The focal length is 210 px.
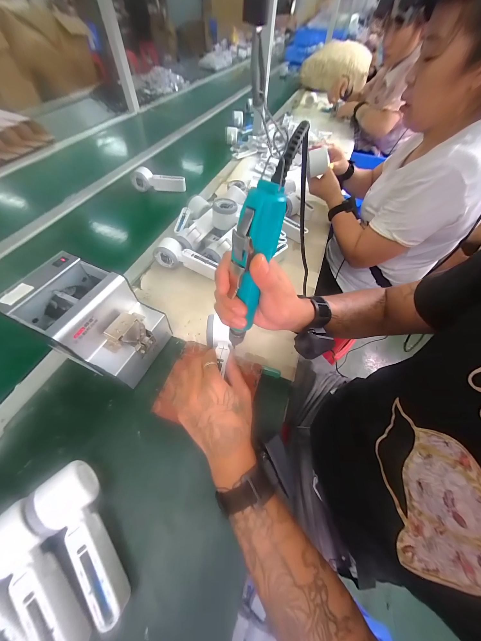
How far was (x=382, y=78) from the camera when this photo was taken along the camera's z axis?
1.143 meters

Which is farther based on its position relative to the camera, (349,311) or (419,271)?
(419,271)

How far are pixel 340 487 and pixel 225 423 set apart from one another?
0.869 feet

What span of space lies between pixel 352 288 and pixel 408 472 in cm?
58.5

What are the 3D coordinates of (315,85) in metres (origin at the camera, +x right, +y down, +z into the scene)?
(0.600, -1.882, 1.708)

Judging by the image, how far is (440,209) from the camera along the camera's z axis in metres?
0.461

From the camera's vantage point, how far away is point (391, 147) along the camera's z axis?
117.5 centimetres

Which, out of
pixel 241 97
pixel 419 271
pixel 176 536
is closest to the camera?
pixel 176 536

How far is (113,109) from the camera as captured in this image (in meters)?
1.219

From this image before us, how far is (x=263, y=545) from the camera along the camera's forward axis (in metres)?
0.220

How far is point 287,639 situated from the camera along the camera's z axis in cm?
19.4

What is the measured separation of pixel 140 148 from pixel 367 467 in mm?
1856

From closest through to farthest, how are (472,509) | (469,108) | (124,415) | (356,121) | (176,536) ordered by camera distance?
(472,509), (176,536), (124,415), (469,108), (356,121)

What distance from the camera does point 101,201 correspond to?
78.7 centimetres

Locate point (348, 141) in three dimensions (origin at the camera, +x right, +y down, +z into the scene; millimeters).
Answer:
(514, -853, 1021)

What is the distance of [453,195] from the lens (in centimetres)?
44.1

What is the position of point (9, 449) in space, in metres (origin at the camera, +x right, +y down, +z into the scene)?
(-0.339, 0.190, 0.313)

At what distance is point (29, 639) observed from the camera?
0.681ft

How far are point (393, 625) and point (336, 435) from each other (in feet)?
1.437

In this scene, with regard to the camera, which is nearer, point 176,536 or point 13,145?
point 176,536

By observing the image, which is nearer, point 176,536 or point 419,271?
point 176,536

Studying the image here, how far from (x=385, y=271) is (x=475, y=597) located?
2.137ft

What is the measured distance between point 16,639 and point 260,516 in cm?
26.0
